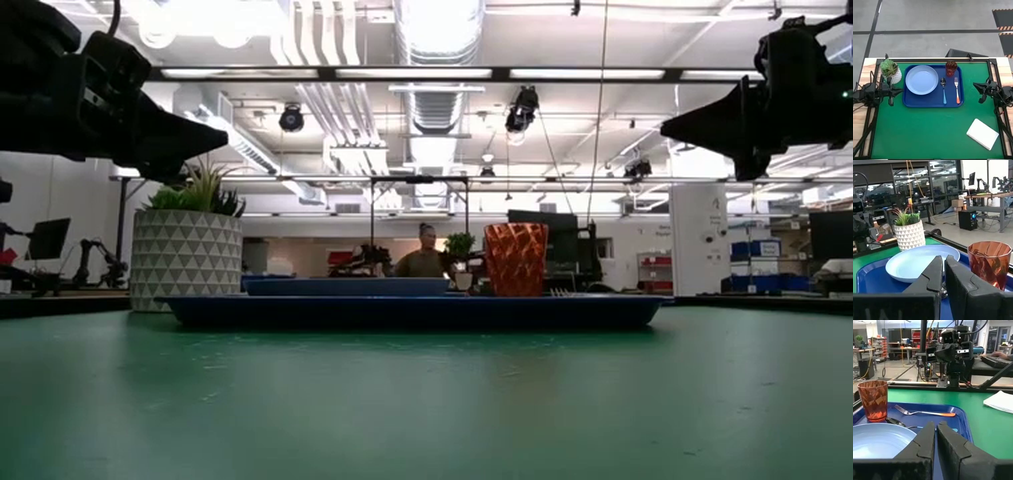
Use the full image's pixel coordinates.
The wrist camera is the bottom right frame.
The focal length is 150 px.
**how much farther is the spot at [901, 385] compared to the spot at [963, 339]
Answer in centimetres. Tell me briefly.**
by 13.5 cm

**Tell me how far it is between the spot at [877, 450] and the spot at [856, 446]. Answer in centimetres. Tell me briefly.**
4.8 cm

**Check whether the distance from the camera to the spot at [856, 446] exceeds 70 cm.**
no

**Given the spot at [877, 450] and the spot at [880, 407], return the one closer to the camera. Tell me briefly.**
the spot at [877, 450]

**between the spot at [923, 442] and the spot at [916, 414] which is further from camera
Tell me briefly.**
The spot at [916, 414] is more distant.

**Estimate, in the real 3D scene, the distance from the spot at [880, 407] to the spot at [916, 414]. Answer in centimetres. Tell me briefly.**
About 10.4 cm apart.

